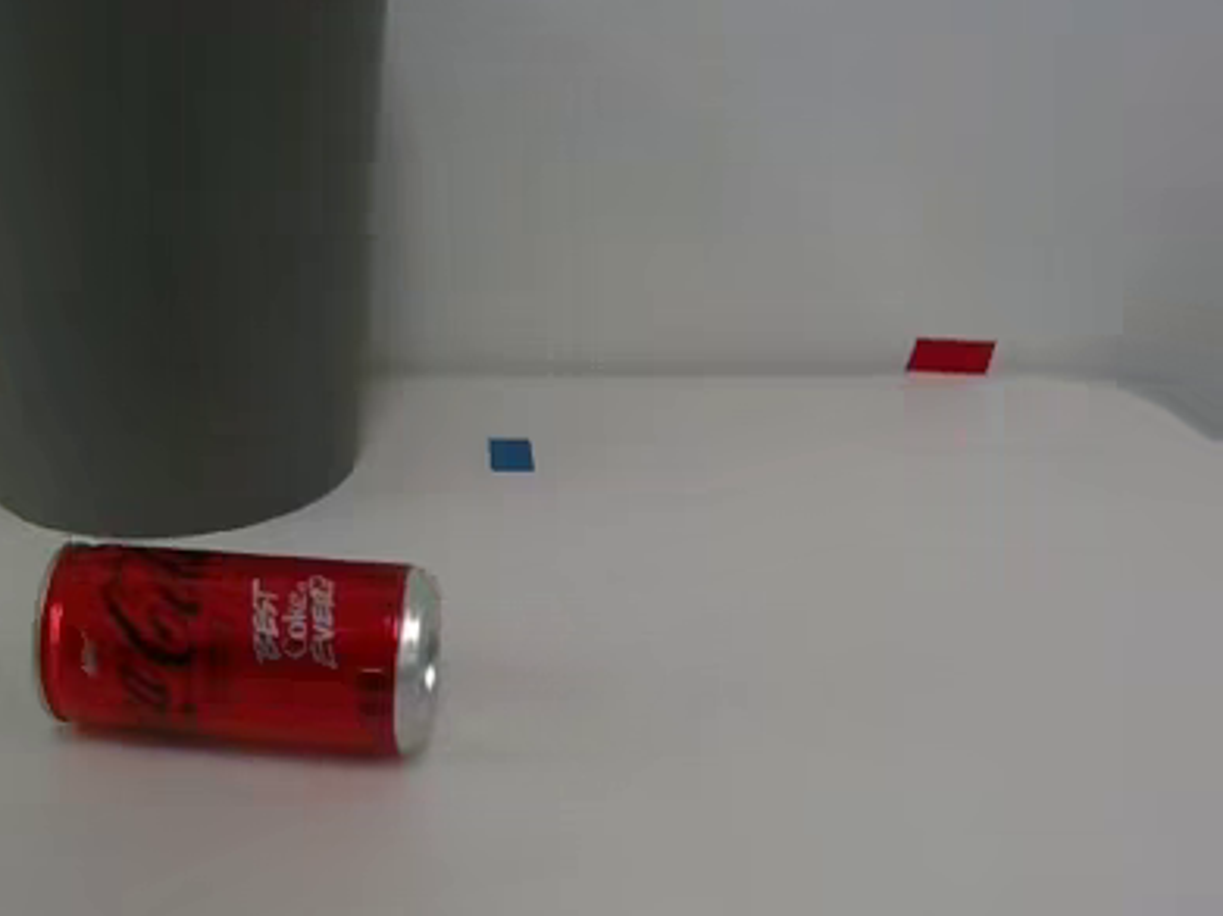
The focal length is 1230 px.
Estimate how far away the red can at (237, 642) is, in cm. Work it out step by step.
Physical span ≈ 5.2 cm
Edge pixels: (231, 743), (244, 556)
Span in pixels = √((244 - 231)² + (743 - 556)²) = 187 px
Distance = focal length × physical span / span in pixels = 1230 × 5.2 / 187 = 34.2 cm
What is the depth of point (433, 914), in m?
0.30
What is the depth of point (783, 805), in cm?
33.6
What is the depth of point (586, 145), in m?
0.58
